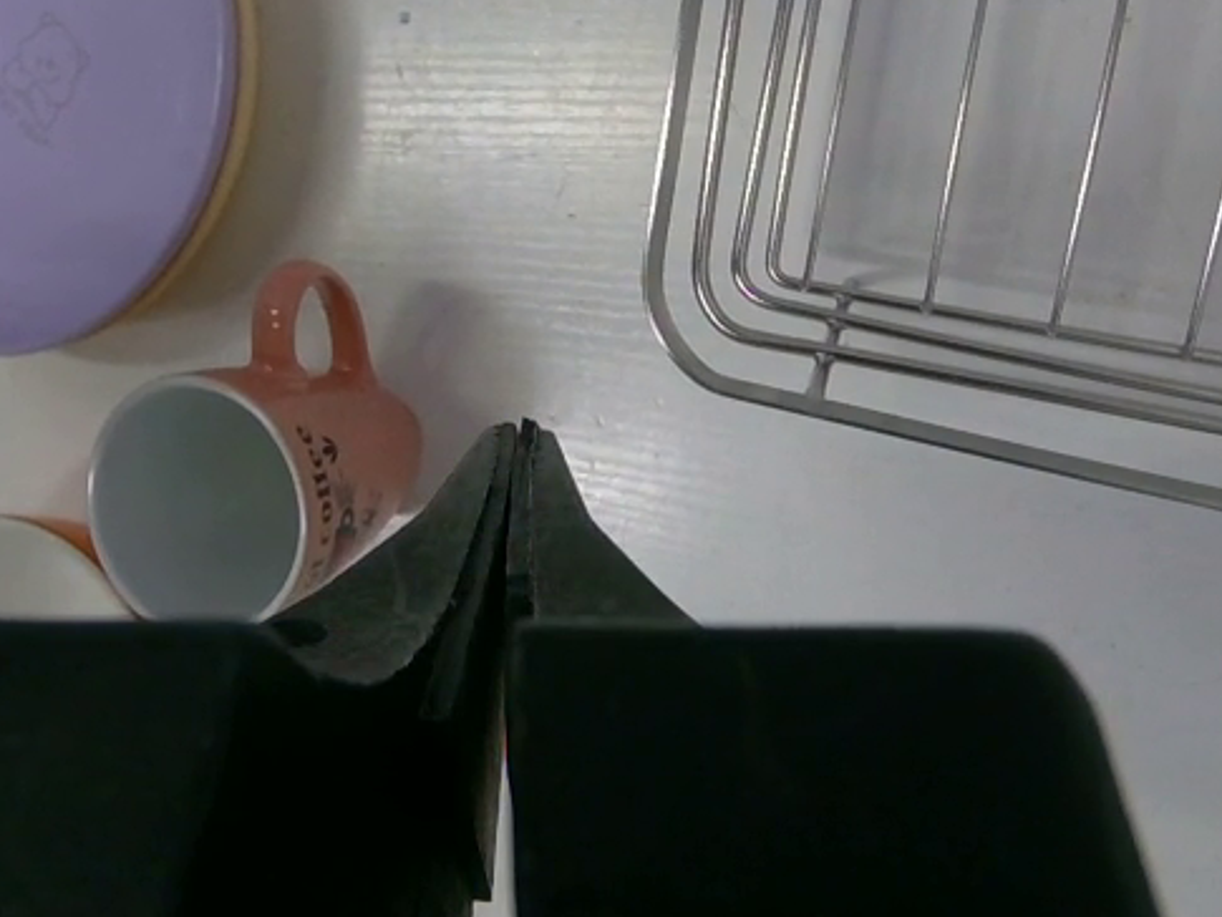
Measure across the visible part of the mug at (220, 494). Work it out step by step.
Real size ~ 9.4 cm
Edges: (116, 585), (372, 365)
Size in the image = sqrt((372 - 116)**2 + (585 - 365)**2) = 338 px
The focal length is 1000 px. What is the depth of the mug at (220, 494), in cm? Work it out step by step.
Depth = focal length * real size / size in the image = 1000 * 9.4 / 338 = 27.8 cm
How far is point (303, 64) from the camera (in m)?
0.330
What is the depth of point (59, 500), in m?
0.379
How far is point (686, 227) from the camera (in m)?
0.294
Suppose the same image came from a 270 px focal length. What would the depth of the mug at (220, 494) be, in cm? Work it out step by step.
Depth = focal length * real size / size in the image = 270 * 9.4 / 338 = 7.5 cm
